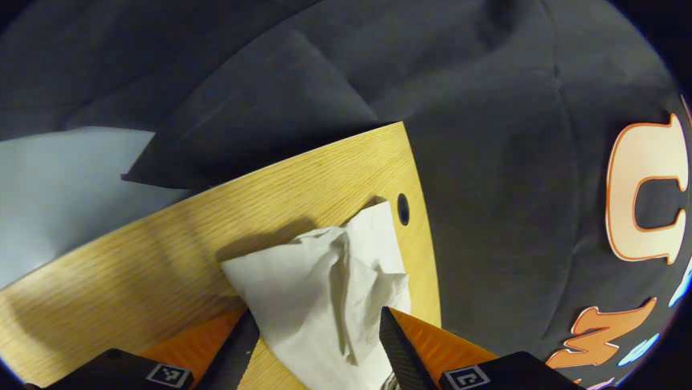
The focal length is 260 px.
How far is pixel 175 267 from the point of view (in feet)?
0.378

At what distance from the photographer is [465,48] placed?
308 millimetres

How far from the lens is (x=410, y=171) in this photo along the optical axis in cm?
50.3

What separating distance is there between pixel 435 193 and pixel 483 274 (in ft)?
0.831

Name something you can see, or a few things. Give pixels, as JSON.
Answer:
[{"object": "trousers", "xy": [330, 295]}]

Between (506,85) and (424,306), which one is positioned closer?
(506,85)

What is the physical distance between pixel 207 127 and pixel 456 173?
19.41 inches

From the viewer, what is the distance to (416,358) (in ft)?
0.273

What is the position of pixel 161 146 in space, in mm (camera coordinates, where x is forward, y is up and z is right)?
(412, 116, -371)

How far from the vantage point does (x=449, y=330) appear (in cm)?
64.5

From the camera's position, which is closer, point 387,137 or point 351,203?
point 351,203

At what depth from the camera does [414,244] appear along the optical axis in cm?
46.5

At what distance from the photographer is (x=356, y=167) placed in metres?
0.308

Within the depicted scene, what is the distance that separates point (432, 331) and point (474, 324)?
0.664 metres

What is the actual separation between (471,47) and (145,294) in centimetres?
49.2

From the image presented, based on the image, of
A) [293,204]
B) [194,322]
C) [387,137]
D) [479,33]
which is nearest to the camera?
[194,322]

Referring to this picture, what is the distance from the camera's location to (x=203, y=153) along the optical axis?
46.1cm

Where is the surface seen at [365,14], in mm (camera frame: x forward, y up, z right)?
(266, 278, 35)
